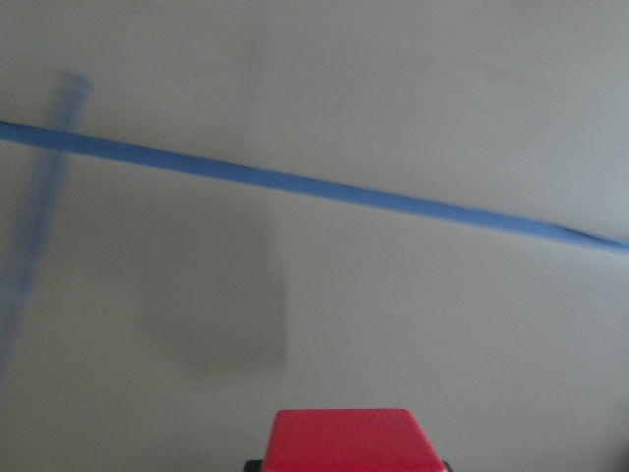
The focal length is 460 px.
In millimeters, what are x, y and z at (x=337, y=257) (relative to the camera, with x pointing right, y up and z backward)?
(12, -10, -251)

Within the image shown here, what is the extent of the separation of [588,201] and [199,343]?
0.793 feet

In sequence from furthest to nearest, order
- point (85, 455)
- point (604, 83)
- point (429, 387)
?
1. point (604, 83)
2. point (429, 387)
3. point (85, 455)

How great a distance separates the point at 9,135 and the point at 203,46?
10.8cm

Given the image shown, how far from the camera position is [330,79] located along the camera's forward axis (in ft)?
0.84

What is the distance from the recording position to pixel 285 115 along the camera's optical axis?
250 millimetres

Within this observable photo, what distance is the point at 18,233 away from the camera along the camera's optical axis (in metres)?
0.23

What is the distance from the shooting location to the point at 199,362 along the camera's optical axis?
0.777 ft

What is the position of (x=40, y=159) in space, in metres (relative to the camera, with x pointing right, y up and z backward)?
(-0.138, 0.040, -0.230)

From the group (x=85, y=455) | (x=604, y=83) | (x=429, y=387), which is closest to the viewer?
(x=85, y=455)

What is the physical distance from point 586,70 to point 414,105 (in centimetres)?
11.5

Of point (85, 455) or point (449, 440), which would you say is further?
point (449, 440)

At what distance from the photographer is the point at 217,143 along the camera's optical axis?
0.800 ft

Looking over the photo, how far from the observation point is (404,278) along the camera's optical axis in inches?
10.08

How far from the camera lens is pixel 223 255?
241 millimetres

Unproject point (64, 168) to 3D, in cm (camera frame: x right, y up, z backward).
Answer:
(-12.7, 3.5, -23.1)

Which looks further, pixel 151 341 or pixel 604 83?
pixel 604 83

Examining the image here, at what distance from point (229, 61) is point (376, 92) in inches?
3.27

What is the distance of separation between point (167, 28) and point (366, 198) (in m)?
0.14

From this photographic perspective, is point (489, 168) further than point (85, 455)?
Yes

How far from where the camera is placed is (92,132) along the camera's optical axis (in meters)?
0.23

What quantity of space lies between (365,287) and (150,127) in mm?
142

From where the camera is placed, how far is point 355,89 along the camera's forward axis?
0.843 feet
